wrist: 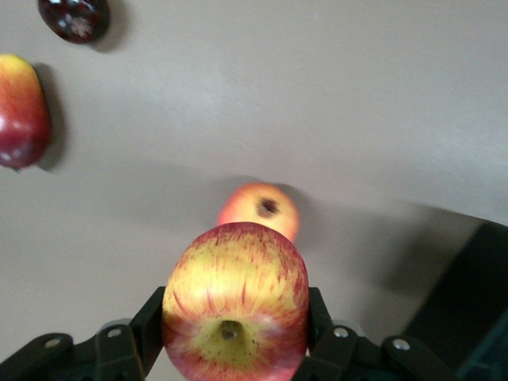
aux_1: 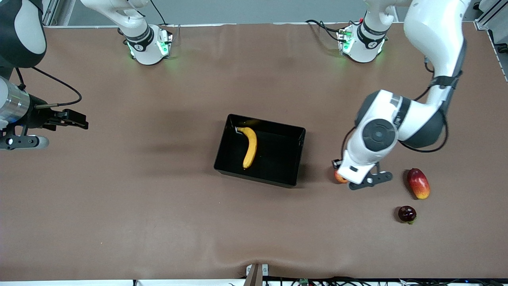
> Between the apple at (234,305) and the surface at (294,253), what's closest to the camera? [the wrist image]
apple at (234,305)
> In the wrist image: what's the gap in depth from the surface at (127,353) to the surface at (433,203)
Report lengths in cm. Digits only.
20.6
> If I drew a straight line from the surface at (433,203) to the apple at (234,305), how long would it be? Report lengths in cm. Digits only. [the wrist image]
26.1
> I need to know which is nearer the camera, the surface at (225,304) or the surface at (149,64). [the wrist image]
surface at (225,304)
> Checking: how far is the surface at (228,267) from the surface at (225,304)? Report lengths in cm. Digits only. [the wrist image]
1.4
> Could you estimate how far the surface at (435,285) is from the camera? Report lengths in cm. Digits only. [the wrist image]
31.6
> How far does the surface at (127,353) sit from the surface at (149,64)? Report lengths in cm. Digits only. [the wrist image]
30.7
